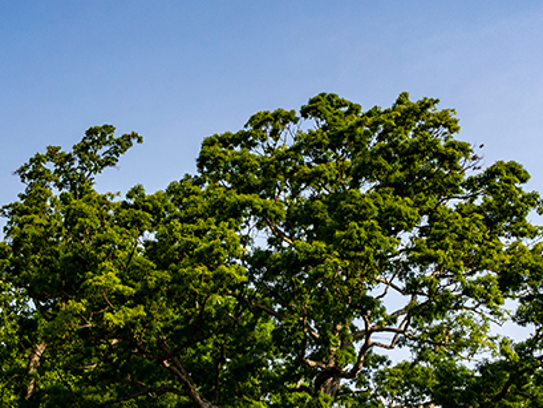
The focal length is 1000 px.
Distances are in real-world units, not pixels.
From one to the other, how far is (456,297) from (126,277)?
8381 mm

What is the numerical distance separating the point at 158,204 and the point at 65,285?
3916 mm

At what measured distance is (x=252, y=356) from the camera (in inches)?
1043

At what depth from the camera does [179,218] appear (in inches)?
1034

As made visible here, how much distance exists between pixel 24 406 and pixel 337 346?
9780mm

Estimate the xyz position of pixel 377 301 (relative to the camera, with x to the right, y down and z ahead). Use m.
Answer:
(2.72, 2.50, 25.74)

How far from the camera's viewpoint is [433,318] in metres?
25.8

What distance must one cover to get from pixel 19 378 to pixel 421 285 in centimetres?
1411

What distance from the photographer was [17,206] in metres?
32.6

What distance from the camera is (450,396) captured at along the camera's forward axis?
84.7ft

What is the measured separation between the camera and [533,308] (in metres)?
25.7

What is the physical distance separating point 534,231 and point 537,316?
2518 millimetres

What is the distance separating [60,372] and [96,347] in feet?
16.1

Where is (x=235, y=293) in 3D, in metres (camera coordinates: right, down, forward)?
(-0.94, 2.31, 25.79)

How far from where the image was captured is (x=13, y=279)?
30.9 metres

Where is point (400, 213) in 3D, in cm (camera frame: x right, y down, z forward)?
(314, 25, 2478)

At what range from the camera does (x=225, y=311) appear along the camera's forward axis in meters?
25.6

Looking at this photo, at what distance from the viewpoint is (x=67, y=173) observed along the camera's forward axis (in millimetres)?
33527
